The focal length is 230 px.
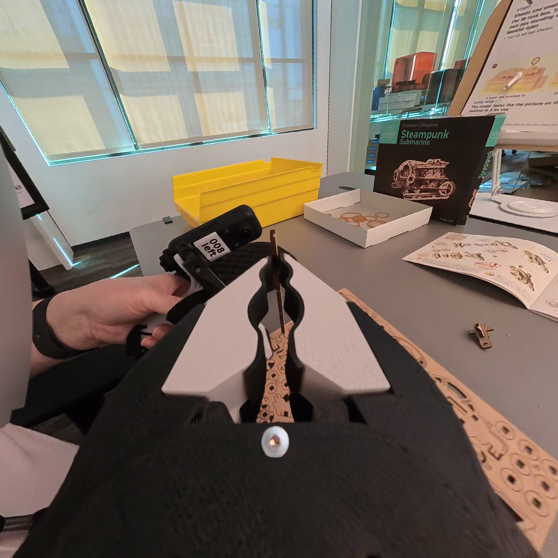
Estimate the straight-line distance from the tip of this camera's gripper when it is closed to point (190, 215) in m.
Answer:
0.373

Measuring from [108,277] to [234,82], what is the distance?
2358 mm

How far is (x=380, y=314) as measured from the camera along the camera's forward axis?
271 mm

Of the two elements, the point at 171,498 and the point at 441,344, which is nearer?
the point at 171,498

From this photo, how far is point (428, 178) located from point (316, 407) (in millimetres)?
513

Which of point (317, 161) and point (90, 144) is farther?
point (317, 161)

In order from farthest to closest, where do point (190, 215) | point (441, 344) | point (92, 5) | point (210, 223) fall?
point (92, 5) > point (190, 215) > point (210, 223) > point (441, 344)

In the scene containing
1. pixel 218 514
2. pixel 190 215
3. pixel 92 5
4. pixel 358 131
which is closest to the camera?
pixel 218 514

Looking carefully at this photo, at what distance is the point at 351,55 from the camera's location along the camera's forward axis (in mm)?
2688

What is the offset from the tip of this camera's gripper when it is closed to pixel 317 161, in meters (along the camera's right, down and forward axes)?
(0.567, -1.705, 3.260)

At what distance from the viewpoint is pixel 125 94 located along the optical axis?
2.082 metres

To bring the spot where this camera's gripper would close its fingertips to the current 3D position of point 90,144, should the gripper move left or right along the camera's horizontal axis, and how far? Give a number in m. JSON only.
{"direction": "left", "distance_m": 1.683}

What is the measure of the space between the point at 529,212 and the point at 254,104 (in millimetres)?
3054

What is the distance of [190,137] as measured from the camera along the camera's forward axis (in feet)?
8.172

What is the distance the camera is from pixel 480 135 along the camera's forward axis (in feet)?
1.186

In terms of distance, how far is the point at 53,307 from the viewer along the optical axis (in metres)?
0.221

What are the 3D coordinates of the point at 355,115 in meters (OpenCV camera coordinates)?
(1.039, -2.205, 3.164)

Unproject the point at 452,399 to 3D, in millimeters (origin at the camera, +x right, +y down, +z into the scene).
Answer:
(139, 96, 187)

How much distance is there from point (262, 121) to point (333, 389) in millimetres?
3398

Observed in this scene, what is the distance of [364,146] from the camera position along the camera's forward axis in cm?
328.9

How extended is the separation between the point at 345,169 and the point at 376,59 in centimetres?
122.5

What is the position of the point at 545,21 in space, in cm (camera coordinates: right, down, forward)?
(40.0, -38.5, 35.1)

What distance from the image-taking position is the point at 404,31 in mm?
3367

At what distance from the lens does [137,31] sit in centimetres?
196.9

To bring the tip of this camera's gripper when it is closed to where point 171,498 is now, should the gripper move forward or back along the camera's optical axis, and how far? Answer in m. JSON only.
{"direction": "back", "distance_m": 0.111}

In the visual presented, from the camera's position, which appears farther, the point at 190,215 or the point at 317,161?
the point at 317,161

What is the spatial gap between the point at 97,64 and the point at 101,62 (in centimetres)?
3.9
